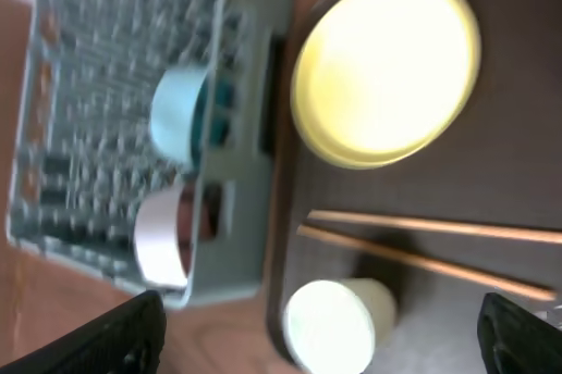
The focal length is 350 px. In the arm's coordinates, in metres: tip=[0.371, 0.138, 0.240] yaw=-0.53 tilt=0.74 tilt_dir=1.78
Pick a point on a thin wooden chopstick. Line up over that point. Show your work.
Thin wooden chopstick: at (536, 293)
Going straight down, the gripper lands at: (468, 258)
Error right in the image: about 0.049 m
Error up in the image: about -0.025 m
Image right, in the arm's axes = (cos(yaw), sin(yaw)) = (cos(-0.53), sin(-0.53)) = (0.863, -0.506)
Image up, in the arm's axes = (-sin(yaw), cos(yaw)) = (0.506, 0.863)
Move = error right * image right + error up * image up = 0.049 * (0.863, -0.506) + (-0.025) * (0.506, 0.863) = (0.030, -0.046) m
Goal = tip + move = (0.371, 0.138) + (0.030, -0.046) = (0.401, 0.092) m
Distance to move = sqrt(0.030^2 + (-0.046)^2) = 0.055 m
Lined up to begin with (within 0.02 m)? 0.055 >= 0.02, so no
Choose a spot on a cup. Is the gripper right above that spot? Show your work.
Cup: at (338, 322)
Going straight down, the gripper lands at: (468, 258)
Error right in the image: about -0.083 m
Error up in the image: about -0.048 m
Image right, in the arm's axes = (cos(yaw), sin(yaw)) = (cos(-0.53), sin(-0.53)) = (0.863, -0.506)
Image up, in the arm's axes = (-sin(yaw), cos(yaw)) = (0.506, 0.863)
Move = error right * image right + error up * image up = -0.083 * (0.863, -0.506) + (-0.048) * (0.506, 0.863) = (-0.096, 0.001) m
Goal = tip + move = (0.371, 0.138) + (-0.096, 0.001) = (0.275, 0.139) m
Distance to move = sqrt((-0.096)^2 + 0.001^2) = 0.096 m
Lined up (within 0.02 m)? 0.096 >= 0.02, so no
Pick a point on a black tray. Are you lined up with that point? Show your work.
Black tray: at (502, 173)
Going straight down, the gripper lands at: (468, 258)
Error right in the image: about 0.029 m
Error up in the image: about 0.071 m
Image right, in the arm's axes = (cos(yaw), sin(yaw)) = (cos(-0.53), sin(-0.53)) = (0.863, -0.506)
Image up, in the arm's axes = (-sin(yaw), cos(yaw)) = (0.506, 0.863)
Move = error right * image right + error up * image up = 0.029 * (0.863, -0.506) + 0.071 * (0.506, 0.863) = (0.061, 0.047) m
Goal = tip + move = (0.371, 0.138) + (0.061, 0.047) = (0.432, 0.185) m
Distance to move = sqrt(0.061^2 + 0.047^2) = 0.077 m
Lined up (within 0.02 m)? 0.077 >= 0.02, so no
